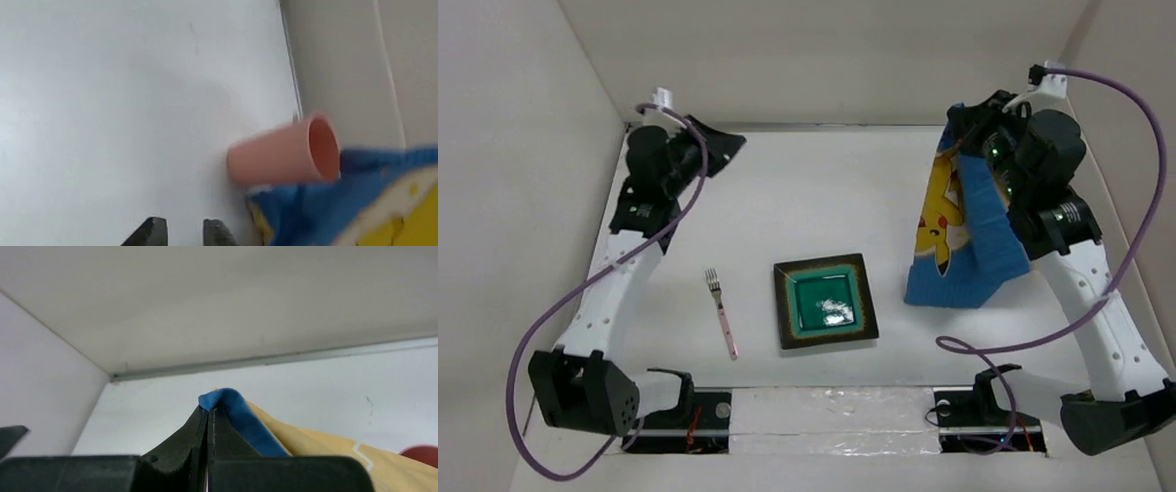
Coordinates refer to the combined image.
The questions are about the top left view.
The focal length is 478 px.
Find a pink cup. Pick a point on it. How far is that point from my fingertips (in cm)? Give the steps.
Where the fingertips would meet: pixel (182, 226), depth: about 14.9 cm
Pink cup: pixel (285, 153), depth: about 56.9 cm
Forward = object depth - fingertip depth = 56.9 - 14.9 = 42.0 cm
Right of the fingertips: about 10.7 cm
Down from the fingertips: about -4.1 cm
Distance = sqrt(forward^2 + right^2 + down^2) = sqrt(42.0^2 + 10.7^2 + (-4.1)^2) = 43.5 cm
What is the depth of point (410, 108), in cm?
75.3
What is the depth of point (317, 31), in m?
0.840
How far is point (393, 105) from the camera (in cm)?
77.0
